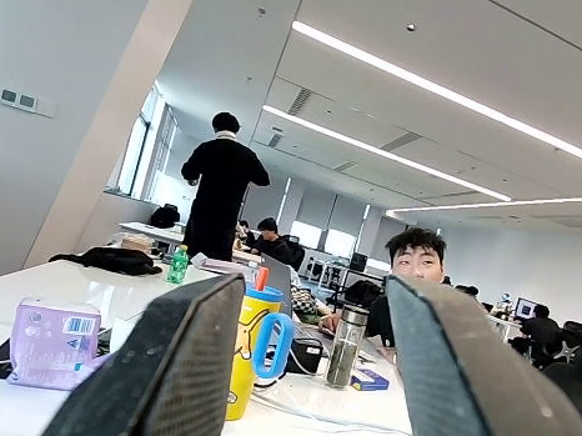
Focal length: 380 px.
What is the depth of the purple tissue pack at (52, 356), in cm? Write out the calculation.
True size ≈ 11.7 cm
Opposite edges: (49, 388), (58, 303)
Apparent size = √((58 - 49)² + (388 - 303)²) = 85 px
Distance from the camera = focal length · true size / apparent size = 380 · 11.7 / 85 = 52.3 cm
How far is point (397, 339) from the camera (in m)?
0.093
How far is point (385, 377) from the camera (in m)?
1.029
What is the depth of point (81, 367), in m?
0.496
